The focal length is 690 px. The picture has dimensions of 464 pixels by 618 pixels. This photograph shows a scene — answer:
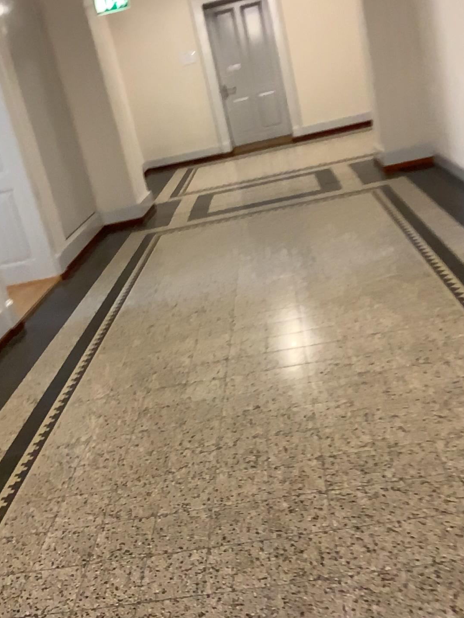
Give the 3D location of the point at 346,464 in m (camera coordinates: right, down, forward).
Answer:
(0.41, 0.55, 2.51)

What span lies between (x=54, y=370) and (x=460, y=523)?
8.16 ft

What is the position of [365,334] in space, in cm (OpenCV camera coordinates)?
(67, 13, 349)

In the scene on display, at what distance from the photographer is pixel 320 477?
247cm

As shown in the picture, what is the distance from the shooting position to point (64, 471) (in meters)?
2.88

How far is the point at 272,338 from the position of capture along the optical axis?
3711 mm

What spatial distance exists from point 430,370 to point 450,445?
566 millimetres

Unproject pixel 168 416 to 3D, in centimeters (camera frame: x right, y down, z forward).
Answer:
(-29, 48, 315)

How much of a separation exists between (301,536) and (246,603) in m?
0.30

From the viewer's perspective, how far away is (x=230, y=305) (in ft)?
14.2

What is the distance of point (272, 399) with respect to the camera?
308 centimetres

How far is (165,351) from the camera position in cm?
385

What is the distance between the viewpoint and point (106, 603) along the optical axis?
212 cm

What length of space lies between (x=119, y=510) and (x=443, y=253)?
2.74 metres

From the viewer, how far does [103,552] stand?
7.67 ft

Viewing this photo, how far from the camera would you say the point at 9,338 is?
4632mm
